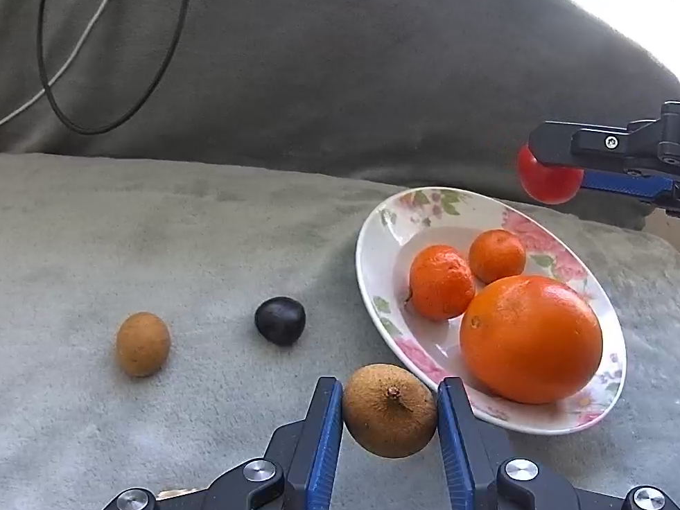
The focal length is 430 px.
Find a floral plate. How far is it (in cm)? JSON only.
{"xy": [378, 262], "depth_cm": 22.6}
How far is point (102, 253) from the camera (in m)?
0.189
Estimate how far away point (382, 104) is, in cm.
29.9
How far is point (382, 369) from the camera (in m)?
0.119
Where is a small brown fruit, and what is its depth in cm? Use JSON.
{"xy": [143, 344], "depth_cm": 15.4}
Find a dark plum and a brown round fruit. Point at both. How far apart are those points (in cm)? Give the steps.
Dark plum: at (279, 320), depth ≈ 19.1 cm
Brown round fruit: at (390, 410), depth ≈ 10.9 cm
Difference in the image plane ≈ 5.3 cm
Depth difference = 19.1 − 10.9 = 8.2 cm
Straight-line distance = √(difference in the image plane² + depth difference²) = √(5.3² + 8.2²) = 9.8 cm
